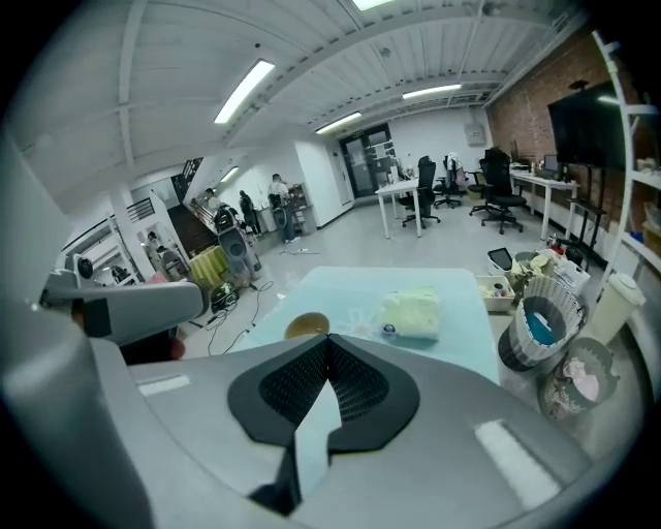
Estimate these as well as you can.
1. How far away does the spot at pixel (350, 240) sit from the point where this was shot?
280.8cm.
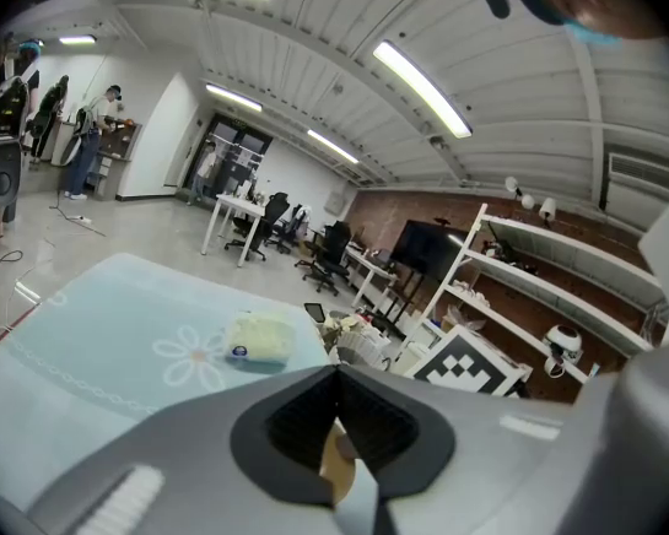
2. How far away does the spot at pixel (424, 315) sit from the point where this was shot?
185.4cm.
